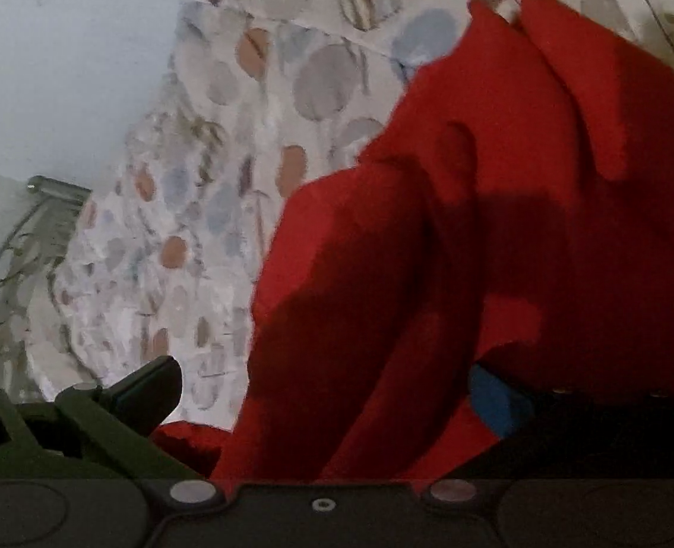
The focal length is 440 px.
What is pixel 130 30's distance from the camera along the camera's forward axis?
47.35 inches

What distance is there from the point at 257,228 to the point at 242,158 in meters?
0.101

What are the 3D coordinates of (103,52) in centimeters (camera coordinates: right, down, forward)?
(-81.0, -76.7, 125.0)

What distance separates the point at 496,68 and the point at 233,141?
0.375 meters

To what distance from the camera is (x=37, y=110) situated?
1.378 m

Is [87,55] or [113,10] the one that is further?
[87,55]

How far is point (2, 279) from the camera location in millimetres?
1408

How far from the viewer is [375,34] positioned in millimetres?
307

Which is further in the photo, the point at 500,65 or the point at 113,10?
the point at 113,10

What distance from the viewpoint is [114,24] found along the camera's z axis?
3.829 feet

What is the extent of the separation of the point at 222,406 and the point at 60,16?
1.432 metres

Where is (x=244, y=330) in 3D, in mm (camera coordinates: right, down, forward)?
(-88, 55, 418)

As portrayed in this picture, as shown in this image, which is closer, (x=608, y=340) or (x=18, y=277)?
(x=608, y=340)

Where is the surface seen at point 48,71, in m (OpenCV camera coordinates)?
(-1.050, -0.730, 1.247)

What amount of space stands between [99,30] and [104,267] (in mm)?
960

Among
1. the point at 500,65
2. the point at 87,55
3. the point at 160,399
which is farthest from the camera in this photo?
the point at 87,55

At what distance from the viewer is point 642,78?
0.110 m

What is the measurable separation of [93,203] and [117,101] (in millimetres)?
869

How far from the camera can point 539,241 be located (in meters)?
0.139

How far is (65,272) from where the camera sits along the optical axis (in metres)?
0.968

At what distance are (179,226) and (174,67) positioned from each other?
225 mm

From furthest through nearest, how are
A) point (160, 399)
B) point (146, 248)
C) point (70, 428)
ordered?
point (146, 248), point (160, 399), point (70, 428)

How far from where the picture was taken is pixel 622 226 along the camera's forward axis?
0.390ft
